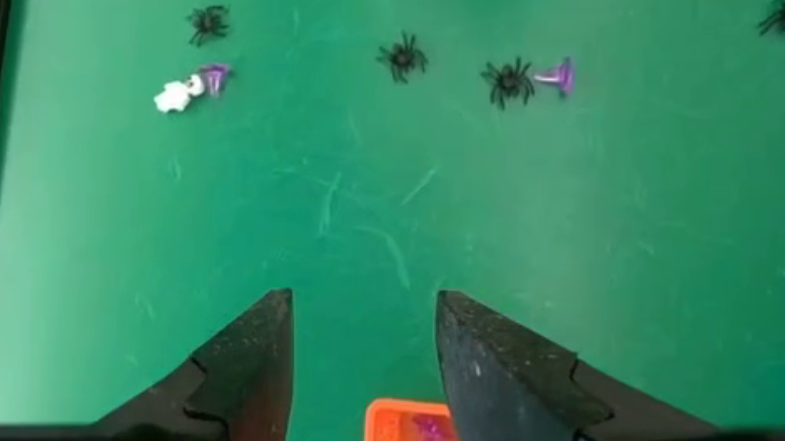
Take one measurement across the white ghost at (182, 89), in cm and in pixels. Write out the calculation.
True size ~ 3.7 cm
Opposite edges: (159, 109), (199, 76)
Size in the image = sqrt((199 - 159)**2 + (109 - 76)**2) = 52 px
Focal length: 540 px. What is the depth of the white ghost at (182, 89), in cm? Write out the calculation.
Depth = focal length * true size / size in the image = 540 * 3.7 / 52 = 38.4 cm
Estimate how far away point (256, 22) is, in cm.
38.0
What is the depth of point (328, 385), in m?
0.332
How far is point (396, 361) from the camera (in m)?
0.325
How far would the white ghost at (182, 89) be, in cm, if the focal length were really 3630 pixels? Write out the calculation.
Depth = focal length * true size / size in the image = 3630 * 3.7 / 52 = 258.3 cm
